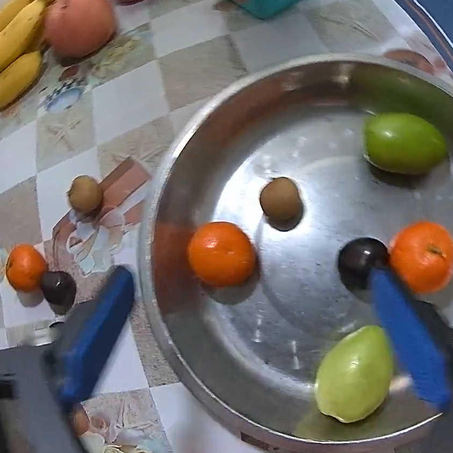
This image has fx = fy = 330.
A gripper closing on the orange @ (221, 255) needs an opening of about 3.7 centimetres.
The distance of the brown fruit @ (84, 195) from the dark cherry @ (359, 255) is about 17.8 centimetres.
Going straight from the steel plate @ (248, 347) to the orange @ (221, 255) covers 6.0 centimetres.
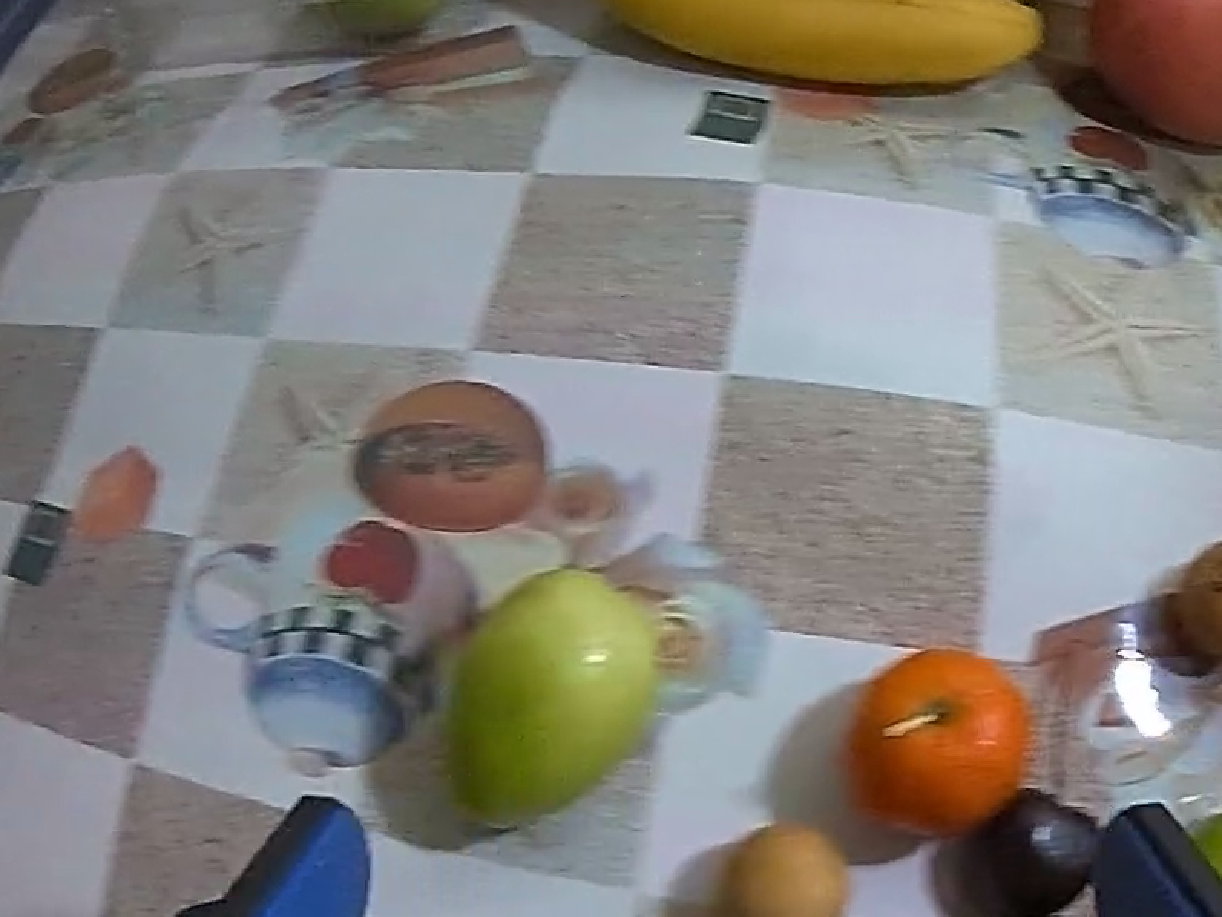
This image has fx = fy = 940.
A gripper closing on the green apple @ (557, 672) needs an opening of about 4.0 centimetres.
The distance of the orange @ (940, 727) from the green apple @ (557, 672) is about 7.3 centimetres.
